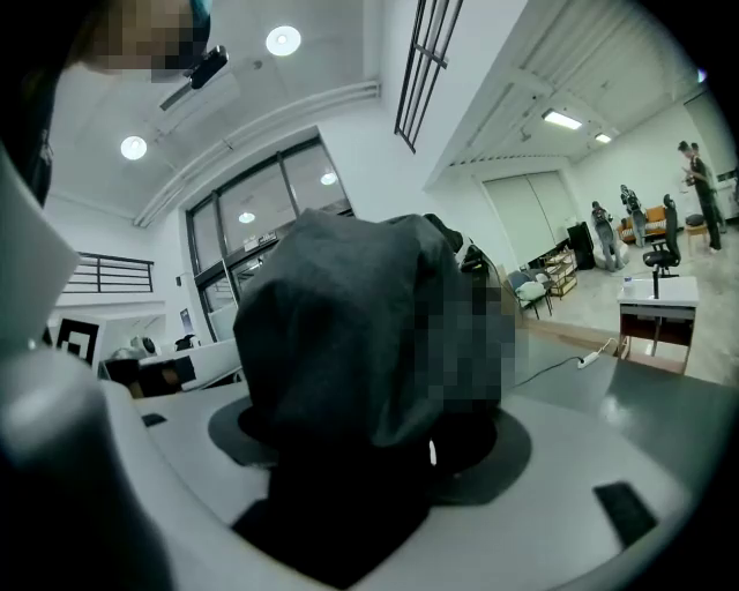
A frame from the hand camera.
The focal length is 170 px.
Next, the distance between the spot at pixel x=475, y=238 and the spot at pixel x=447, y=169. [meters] It comes to 1.336 m.
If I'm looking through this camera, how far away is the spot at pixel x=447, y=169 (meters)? 2.565 m or so.
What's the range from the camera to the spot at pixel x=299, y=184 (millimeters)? It's 2876 mm away.
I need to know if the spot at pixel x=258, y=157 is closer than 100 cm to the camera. No.
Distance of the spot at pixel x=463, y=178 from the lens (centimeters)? Approximately 258.0 cm.
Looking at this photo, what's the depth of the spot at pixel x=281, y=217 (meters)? It's about 2.870 m away.
